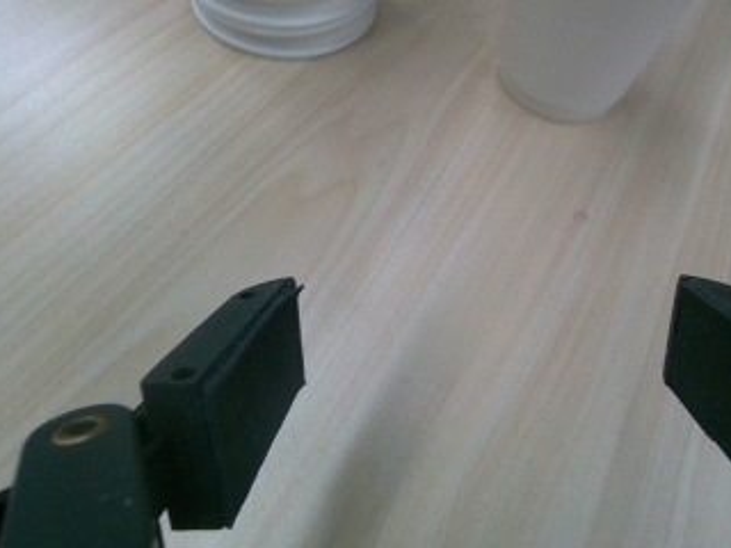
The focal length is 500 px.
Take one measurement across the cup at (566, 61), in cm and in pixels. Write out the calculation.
Physical size ~ 6.3 cm
Endpoints: (501, 61), (649, 61)
Size in the image = 649 - 501 = 148 px
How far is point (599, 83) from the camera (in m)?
0.207
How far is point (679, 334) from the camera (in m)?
0.093
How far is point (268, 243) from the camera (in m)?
0.183
